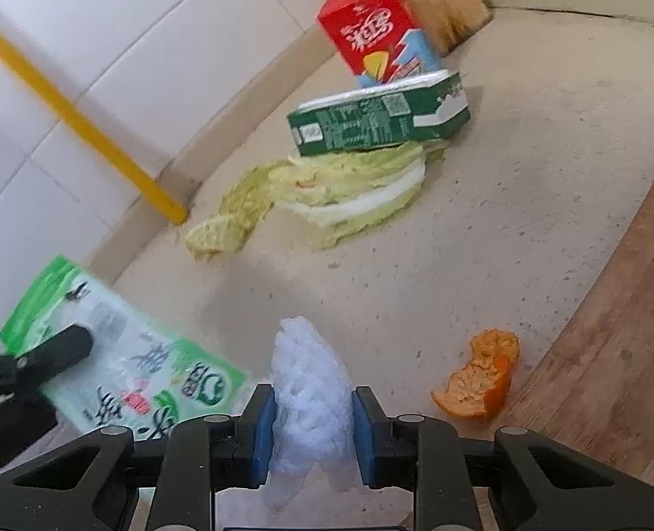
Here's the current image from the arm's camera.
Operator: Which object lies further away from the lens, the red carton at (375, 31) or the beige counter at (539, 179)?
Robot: The red carton.
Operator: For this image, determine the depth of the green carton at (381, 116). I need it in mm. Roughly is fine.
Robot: About 314mm.
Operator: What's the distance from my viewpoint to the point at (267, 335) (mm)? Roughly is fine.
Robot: About 310mm.
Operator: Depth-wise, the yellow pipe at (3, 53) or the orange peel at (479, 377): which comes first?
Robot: The orange peel.
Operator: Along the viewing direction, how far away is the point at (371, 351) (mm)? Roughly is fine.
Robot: About 257mm.
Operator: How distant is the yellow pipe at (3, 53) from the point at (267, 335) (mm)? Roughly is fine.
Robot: About 376mm.
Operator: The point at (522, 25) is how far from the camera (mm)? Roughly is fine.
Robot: About 364mm.
